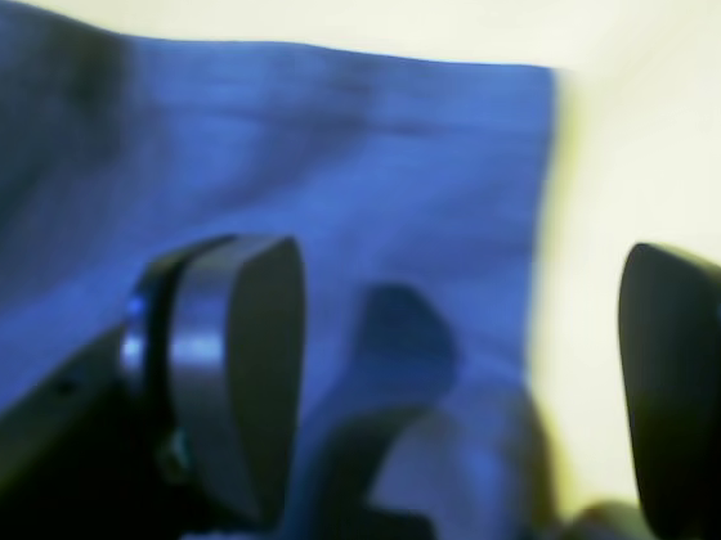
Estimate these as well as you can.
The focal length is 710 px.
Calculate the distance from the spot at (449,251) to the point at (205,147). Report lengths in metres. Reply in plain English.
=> roughly 0.066 m
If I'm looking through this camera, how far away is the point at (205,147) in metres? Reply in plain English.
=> Its depth is about 0.182 m.
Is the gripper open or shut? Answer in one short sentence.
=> The gripper is open.
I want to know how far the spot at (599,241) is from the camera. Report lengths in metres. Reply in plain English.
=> Depth: 0.156 m.
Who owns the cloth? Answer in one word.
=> Unknown
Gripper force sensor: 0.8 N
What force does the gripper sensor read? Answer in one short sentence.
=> The gripper force sensor reads 0.8 N.
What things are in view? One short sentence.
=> A blue cloth on a pale surface and the dark jaws of a gripper are in view.
